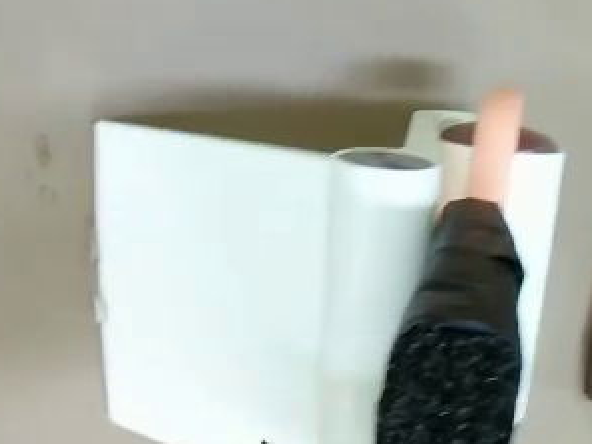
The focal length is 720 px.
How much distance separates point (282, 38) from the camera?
0.237m

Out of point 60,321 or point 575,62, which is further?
point 575,62

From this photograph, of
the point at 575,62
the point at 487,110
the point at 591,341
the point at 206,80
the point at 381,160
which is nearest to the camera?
the point at 381,160

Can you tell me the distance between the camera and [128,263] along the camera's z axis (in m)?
0.222

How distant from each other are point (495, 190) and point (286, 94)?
3.20 inches

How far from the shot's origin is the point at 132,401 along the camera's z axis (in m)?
0.236

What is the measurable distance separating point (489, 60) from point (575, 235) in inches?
3.90

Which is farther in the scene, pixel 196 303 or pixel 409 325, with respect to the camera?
pixel 196 303

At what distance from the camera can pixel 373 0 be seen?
0.245m

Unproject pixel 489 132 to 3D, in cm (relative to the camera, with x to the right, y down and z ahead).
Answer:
(5.5, -2.6, 20.1)

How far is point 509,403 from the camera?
101 millimetres

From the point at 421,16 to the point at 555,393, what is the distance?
0.663 feet

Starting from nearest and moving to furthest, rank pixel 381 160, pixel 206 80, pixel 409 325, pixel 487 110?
pixel 409 325 < pixel 381 160 < pixel 487 110 < pixel 206 80

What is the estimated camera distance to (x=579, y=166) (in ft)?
1.000

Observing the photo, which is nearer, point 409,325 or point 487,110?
point 409,325

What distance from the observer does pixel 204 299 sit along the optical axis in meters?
0.209

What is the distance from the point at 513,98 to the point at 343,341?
9.1 cm

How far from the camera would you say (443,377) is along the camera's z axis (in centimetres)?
10.1

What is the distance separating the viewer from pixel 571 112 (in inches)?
11.60

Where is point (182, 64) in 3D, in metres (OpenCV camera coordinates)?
(-0.037, -0.050, 0.226)

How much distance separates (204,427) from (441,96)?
147mm

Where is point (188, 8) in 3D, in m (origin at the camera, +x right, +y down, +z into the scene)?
(-0.035, -0.067, 0.222)

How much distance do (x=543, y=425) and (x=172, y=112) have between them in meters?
0.243
